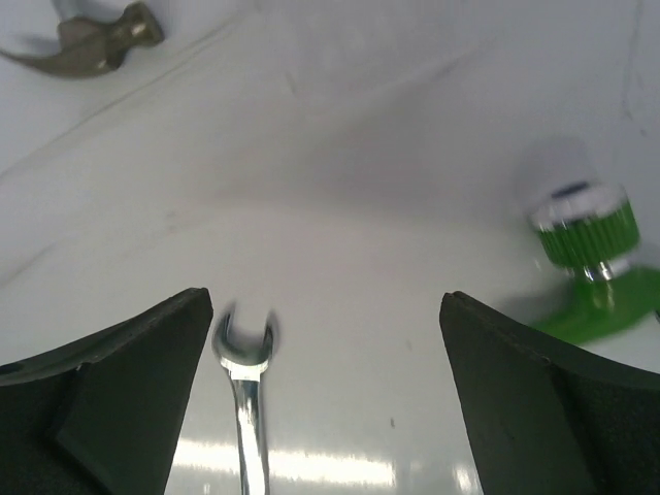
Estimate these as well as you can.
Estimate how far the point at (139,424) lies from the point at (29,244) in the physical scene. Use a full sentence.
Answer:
Between the point at (29,244) and the point at (139,424), the distance is 18.6 centimeters.
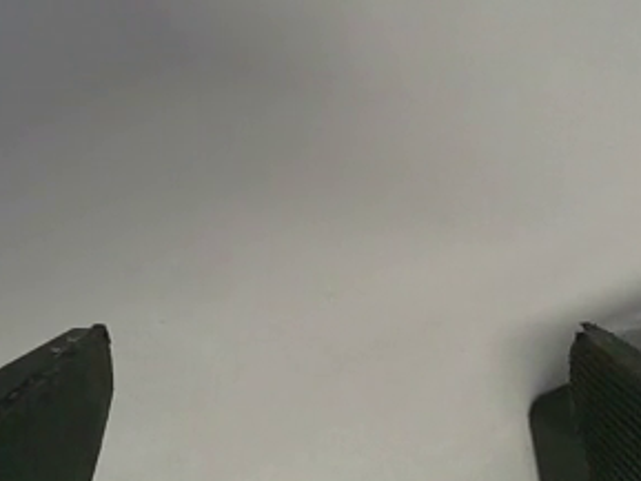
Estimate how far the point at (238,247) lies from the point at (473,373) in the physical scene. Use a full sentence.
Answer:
Between the point at (473,373) and the point at (238,247), the distance is 8.0 centimeters.
